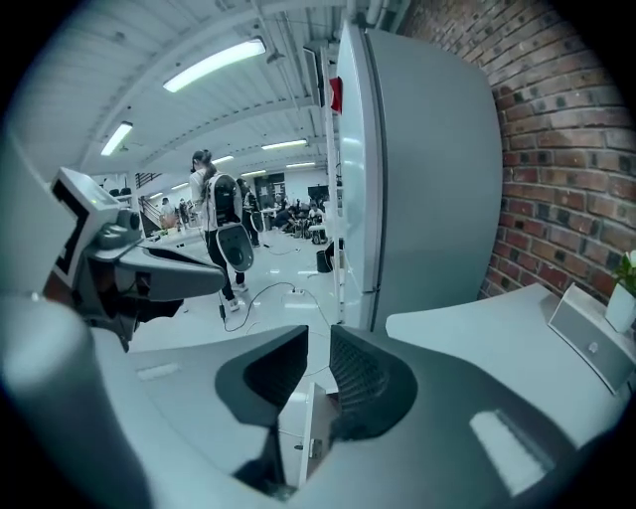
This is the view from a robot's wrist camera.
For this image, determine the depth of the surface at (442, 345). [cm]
Roughly 18.2cm from the viewpoint.
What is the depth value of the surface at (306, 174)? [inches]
136.7in or so.
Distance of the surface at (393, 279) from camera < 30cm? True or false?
False.
